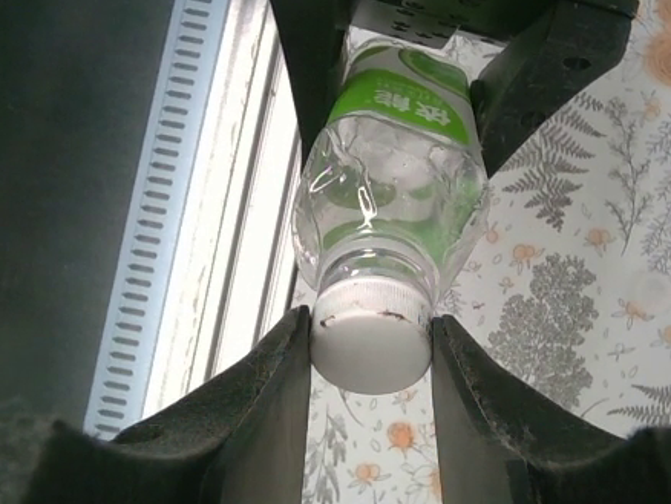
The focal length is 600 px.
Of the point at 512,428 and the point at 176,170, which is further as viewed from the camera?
the point at 176,170

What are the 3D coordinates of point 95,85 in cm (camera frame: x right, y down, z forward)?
(-18.1, -12.7, 46.8)

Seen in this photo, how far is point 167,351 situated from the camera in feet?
1.50

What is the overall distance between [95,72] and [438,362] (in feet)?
1.39

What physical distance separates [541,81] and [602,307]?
0.32 meters

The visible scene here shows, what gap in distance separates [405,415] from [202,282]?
181mm

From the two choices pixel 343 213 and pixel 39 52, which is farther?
pixel 39 52

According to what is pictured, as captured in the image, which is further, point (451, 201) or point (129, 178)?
point (129, 178)

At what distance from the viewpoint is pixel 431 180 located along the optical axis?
0.17 meters

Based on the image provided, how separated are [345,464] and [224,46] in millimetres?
329

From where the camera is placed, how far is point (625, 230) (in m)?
0.45

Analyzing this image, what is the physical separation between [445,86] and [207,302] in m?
0.30

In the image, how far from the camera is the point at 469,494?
0.09 metres

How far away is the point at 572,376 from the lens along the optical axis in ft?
1.46

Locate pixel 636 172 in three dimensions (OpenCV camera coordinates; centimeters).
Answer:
(23.3, -6.2, 44.8)

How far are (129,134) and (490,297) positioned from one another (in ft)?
0.98

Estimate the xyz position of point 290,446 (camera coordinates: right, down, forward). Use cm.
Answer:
(-0.8, 3.5, 10.9)

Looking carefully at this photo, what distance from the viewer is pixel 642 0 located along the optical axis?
1.489 ft

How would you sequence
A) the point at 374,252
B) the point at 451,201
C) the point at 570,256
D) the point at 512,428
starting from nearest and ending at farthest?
1. the point at 512,428
2. the point at 374,252
3. the point at 451,201
4. the point at 570,256

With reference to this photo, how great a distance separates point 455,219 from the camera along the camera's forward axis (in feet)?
0.58

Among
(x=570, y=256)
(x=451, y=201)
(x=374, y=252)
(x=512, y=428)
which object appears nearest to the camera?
(x=512, y=428)

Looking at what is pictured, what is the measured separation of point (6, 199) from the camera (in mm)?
467

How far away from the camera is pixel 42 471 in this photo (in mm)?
38
